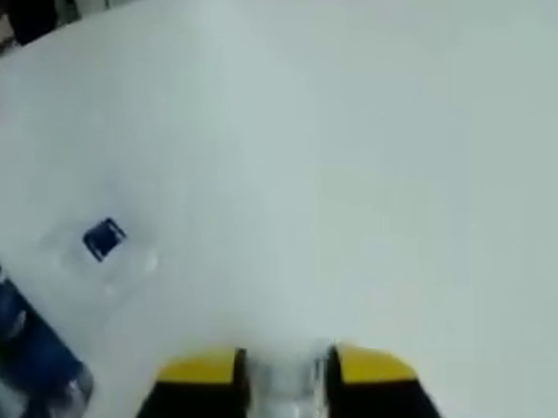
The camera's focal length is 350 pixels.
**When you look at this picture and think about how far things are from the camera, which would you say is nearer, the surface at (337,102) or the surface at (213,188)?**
The surface at (213,188)

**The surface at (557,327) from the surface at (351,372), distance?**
18.0 centimetres

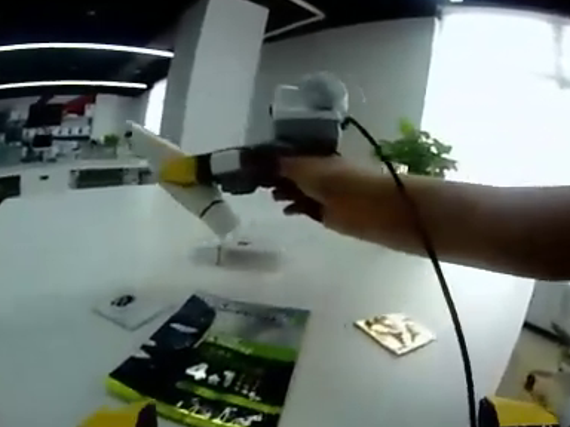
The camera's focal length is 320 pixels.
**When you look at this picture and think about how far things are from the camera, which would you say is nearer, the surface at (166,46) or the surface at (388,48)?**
The surface at (388,48)

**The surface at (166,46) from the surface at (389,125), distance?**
349.1 centimetres

